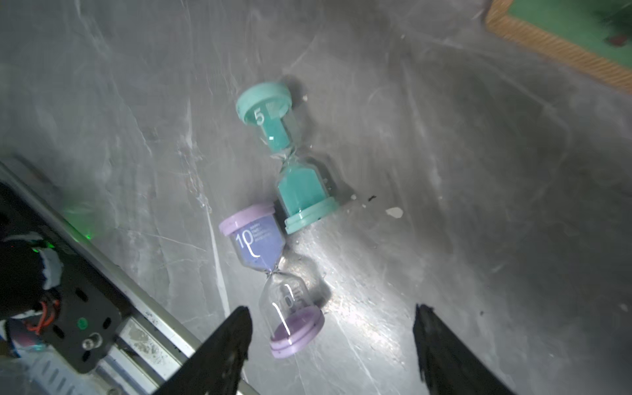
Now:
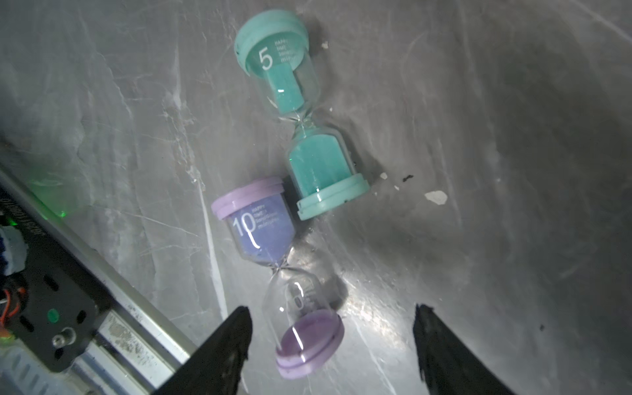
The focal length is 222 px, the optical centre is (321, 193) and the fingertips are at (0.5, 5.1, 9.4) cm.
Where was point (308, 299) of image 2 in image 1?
[296, 299]
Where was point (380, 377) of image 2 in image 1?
[357, 362]
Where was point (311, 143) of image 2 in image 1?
[295, 175]
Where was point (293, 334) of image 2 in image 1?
[283, 325]
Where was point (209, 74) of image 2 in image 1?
[215, 121]
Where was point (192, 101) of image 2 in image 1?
[201, 142]
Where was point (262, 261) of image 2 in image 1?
[258, 267]
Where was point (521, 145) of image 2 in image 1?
[456, 171]
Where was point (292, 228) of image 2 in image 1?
[281, 240]
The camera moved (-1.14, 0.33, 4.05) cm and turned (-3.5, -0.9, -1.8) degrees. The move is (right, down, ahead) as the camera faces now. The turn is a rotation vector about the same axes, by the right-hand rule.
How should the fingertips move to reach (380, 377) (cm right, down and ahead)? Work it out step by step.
Same point in image 1: (357, 362)
Lens distortion: small
With the camera's turn undone = (357, 362) rotated by (3.5, 0.9, 1.8) degrees = (354, 343)
Shift in y = 343 − 377 = -34 px
Pixels from centre = 343 − 193 = 150 px
Depth = (focal length × move down − pixels from centre × move ahead) ÷ shift = (222 × 0.33 − 150 × 4.05) ÷ (-34) = (73.26 − 607.5) ÷ (-34) = -534.24 ÷ (-34) = 15.7 cm
Right of the camera ≈ 4.2 cm
Down from the camera ≈ 12.2 cm
From the fingertips = (right, down, depth) − fingertips = (4.2, 12.2, 15.7) − (0.5, 5.1, 9.4) = (3.7, 7.1, 6.3) cm
If I closed now, would that point be between the fingertips? no
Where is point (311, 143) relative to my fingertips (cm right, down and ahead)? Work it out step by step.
Same point in image 1: (295, 175)
Lens distortion: small, but non-square pixels can throw off triangulation
Depth by eye ≈ 13.1 cm
Right of the camera ≈ -0.6 cm
Down from the camera ≈ -2.8 cm
From the fingertips = (right, down, depth) − fingertips = (-0.6, -2.8, 13.1) − (0.5, 5.1, 9.4) = (-1.1, -7.9, 3.7) cm
If I closed now, would that point be between the fingertips? no
